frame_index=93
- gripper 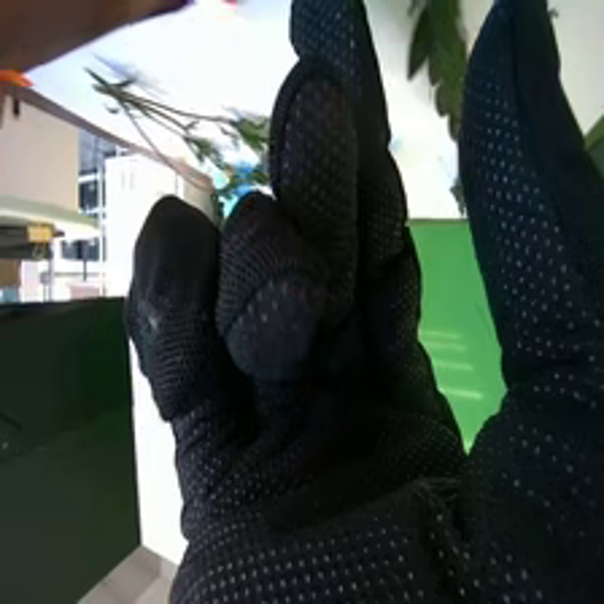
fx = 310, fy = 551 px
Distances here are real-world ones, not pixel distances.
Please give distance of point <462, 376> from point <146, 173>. roughly 120.0 in
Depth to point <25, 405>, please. roughly 22.4 in
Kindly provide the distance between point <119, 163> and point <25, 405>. roughly 118.9 in
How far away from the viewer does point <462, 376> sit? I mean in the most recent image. roughly 31.9 in
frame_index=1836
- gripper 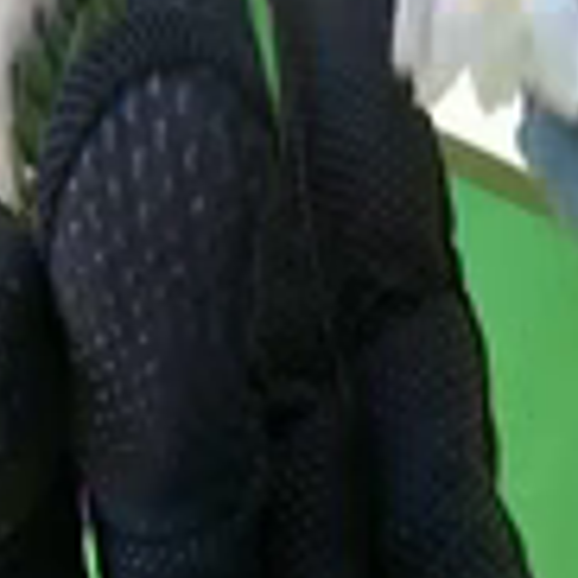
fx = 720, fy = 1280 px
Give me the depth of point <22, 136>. roughly 118.3 in
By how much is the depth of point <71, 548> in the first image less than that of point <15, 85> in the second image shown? 91.5 in
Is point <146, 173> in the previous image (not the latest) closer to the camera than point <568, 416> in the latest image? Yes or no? no
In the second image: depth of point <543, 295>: roughly 29.0 in
